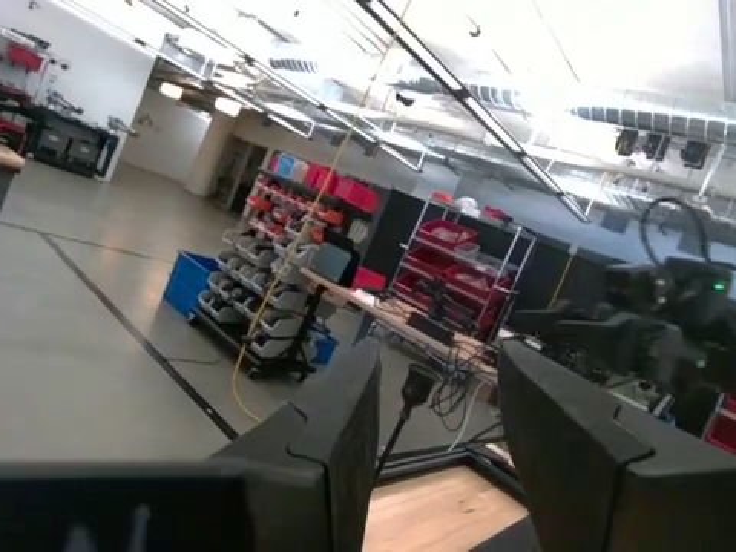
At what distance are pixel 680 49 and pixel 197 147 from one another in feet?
15.483

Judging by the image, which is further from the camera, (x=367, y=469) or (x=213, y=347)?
(x=213, y=347)

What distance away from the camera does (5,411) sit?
6.279 ft

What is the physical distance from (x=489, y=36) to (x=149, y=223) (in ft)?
12.008

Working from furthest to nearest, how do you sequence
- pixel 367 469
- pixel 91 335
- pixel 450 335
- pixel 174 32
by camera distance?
pixel 174 32 > pixel 91 335 > pixel 450 335 > pixel 367 469

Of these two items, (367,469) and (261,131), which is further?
(261,131)

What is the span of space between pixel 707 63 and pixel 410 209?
2588 millimetres

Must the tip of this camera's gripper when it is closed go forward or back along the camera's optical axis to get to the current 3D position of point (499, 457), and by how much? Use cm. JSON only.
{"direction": "forward", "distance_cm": 79.1}

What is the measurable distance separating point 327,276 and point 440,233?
6.264 feet

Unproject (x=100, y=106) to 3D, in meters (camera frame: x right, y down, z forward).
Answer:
(-2.794, -1.775, 5.349)

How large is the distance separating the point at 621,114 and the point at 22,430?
4102 millimetres

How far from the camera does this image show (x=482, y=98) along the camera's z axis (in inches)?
169.98

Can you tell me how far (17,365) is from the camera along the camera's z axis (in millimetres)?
2242

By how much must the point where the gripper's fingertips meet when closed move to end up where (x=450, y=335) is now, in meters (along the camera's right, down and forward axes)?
(0.387, 0.268, 2.292)

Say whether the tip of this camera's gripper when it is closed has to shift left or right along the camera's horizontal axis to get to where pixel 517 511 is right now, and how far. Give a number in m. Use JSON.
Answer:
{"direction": "right", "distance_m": 0.209}

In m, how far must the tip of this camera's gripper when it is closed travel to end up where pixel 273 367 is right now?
3.490

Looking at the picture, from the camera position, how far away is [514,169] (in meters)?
4.997

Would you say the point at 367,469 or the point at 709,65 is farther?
the point at 709,65

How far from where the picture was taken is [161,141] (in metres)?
5.650

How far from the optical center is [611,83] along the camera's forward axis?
145.88 inches

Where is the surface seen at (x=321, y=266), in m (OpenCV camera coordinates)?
(-0.265, -0.057, 2.906)

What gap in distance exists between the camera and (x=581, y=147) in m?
4.334

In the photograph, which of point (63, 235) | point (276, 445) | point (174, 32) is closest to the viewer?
point (276, 445)

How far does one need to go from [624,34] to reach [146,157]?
4833 mm

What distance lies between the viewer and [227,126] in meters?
5.670

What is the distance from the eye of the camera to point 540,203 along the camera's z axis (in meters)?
4.899

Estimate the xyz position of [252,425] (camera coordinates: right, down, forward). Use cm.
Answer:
(-60.1, 78.3, 262.4)
